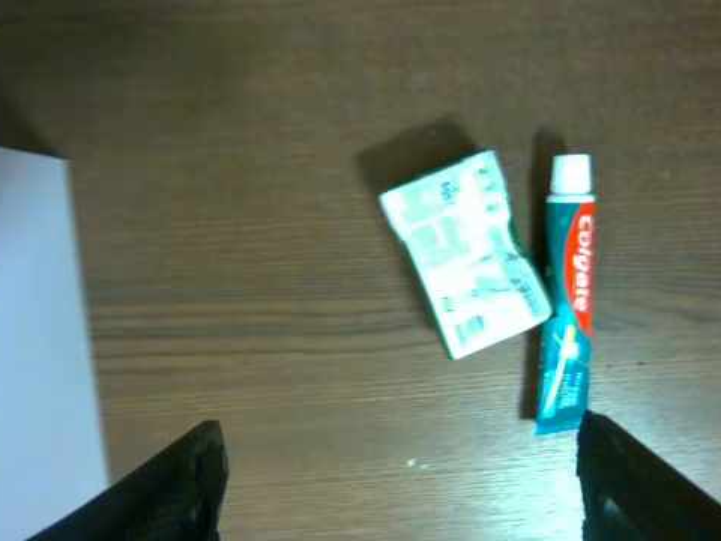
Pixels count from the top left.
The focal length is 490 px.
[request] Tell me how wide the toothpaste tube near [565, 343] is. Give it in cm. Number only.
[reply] 2.1
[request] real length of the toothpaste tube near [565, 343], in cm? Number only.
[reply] 14.1
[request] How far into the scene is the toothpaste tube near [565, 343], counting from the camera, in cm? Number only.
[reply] 24.3
